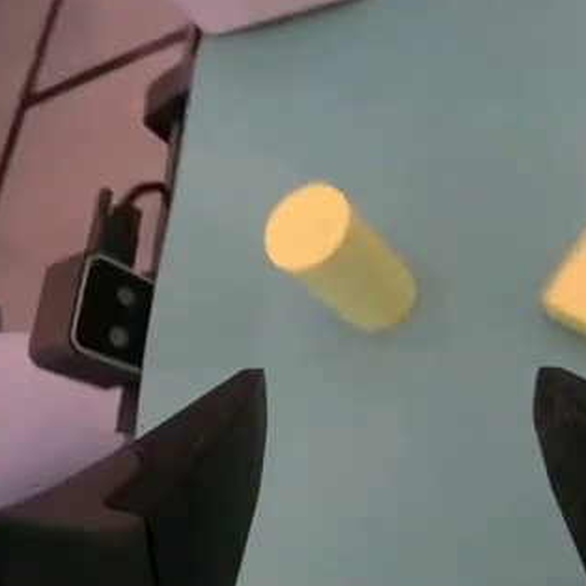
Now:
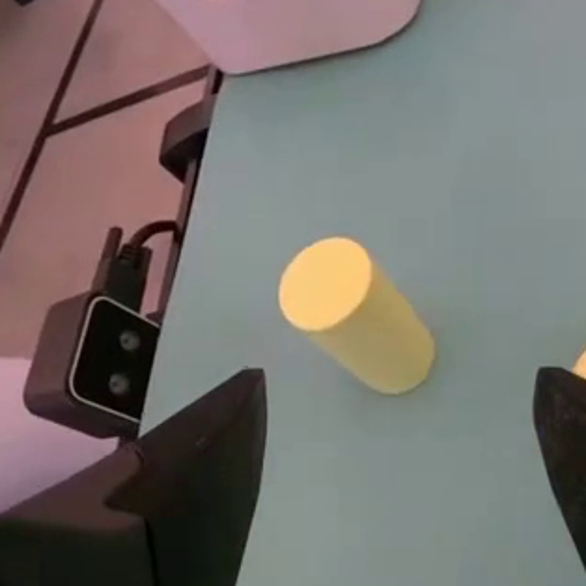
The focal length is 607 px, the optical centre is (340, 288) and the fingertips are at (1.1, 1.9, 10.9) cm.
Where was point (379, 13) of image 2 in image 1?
out of view
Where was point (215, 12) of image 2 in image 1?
out of view
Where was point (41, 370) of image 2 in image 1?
[44, 326]
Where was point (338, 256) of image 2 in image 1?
[318, 202]
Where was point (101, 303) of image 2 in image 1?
[97, 261]
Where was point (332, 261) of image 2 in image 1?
[312, 207]
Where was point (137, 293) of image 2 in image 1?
[130, 252]
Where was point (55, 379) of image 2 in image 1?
[58, 334]
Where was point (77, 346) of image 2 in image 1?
[77, 303]
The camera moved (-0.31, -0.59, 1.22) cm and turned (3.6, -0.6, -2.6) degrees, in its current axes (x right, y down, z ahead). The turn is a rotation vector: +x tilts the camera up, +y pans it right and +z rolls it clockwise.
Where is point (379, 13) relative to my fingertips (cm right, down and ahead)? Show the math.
Match in image 1: out of view, so can't triangulate
Estimated depth ~ 29.1 cm
Right of the camera = (x - centre x) * depth / focal length = (379 - 340) * 29.1 / 607 = 1.9 cm
Down from the camera = (y - centre y) * depth / focal length = (13 - 288) * 29.1 / 607 = -13.2 cm
From the fingertips = (right, down, depth) - fingertips = (1.9, -13.2, 29.1) - (1.1, 1.9, 10.9) = (0.8, -15.1, 18.2) cm
Between the fingers? no
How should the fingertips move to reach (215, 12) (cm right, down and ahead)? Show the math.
Match in image 1: out of view, so can't triangulate
Estimated depth ~ 30.3 cm
Right of the camera = (x - centre x) * depth / focal length = (215 - 340) * 30.3 / 607 = -6.2 cm
Down from the camera = (y - centre y) * depth / focal length = (12 - 288) * 30.3 / 607 = -13.8 cm
From the fingertips = (right, down, depth) - fingertips = (-6.2, -13.8, 30.3) - (1.1, 1.9, 10.9) = (-7.3, -15.7, 19.4) cm
Between the fingers? no
